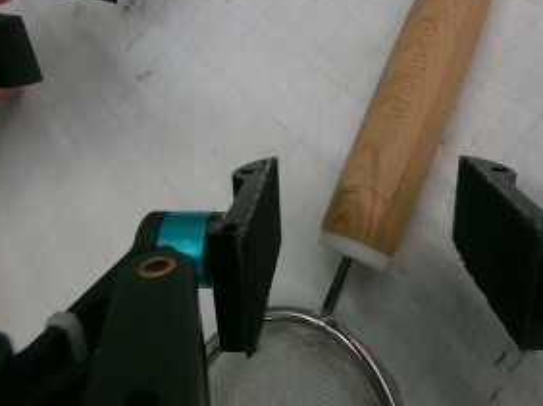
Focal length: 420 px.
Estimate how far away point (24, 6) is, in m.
0.29
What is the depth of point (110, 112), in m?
0.20
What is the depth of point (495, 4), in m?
0.13
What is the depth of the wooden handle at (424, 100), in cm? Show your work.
Physical size ≈ 2.2 cm
Endpoints: (380, 82), (451, 111)
Apparent size = √((451 - 380)² + (111 - 82)²) = 77 px
Distance = focal length × physical size / apparent size = 420 × 2.2 / 77 = 12.0 cm
